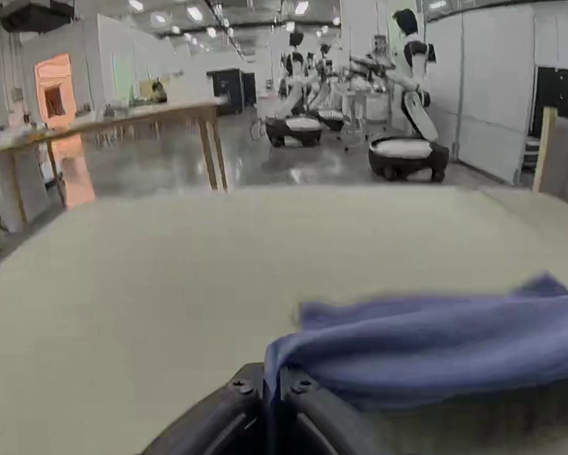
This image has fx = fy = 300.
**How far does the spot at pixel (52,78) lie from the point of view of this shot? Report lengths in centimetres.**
501.0 cm

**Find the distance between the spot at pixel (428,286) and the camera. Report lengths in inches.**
20.6 in

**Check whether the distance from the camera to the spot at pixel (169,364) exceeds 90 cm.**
No

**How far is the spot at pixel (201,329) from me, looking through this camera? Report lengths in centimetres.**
44.4 cm

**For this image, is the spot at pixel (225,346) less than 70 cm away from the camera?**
Yes

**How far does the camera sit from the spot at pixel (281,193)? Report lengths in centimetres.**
100.9 cm

